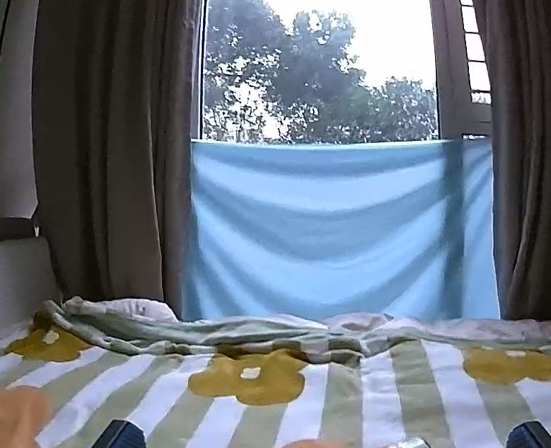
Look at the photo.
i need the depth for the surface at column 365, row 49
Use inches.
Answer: I'd say 55.9 in.
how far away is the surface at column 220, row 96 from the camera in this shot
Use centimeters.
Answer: About 148.7 cm from the camera.
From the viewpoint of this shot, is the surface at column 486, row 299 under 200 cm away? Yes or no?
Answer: Yes
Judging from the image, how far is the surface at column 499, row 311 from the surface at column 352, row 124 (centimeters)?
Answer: The distance is about 77.8 cm.
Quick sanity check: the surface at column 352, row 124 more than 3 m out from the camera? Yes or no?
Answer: No
